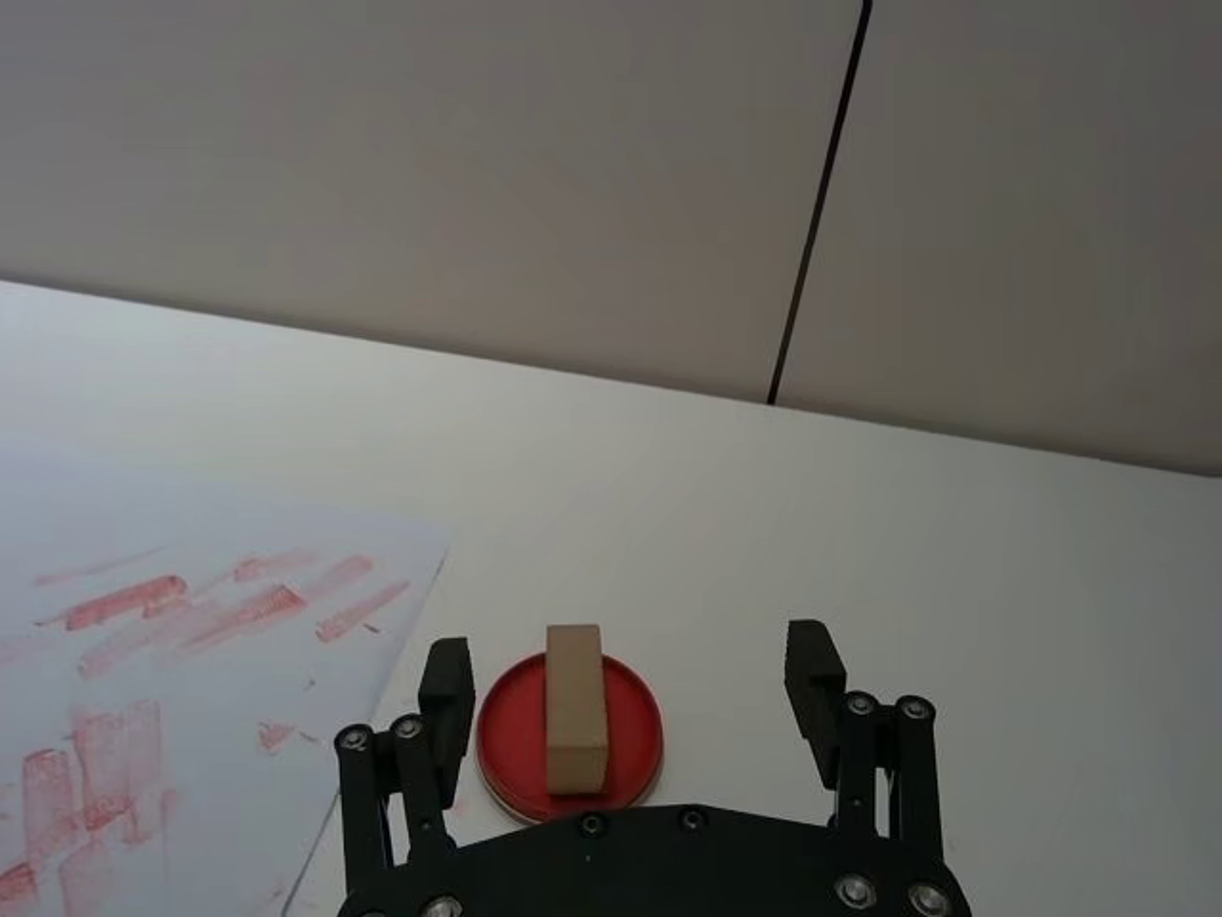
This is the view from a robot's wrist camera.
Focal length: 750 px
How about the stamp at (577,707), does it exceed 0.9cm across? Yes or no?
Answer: Yes.
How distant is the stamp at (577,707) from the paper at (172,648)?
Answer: 16.4cm.
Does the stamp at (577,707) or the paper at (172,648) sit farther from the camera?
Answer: The paper.
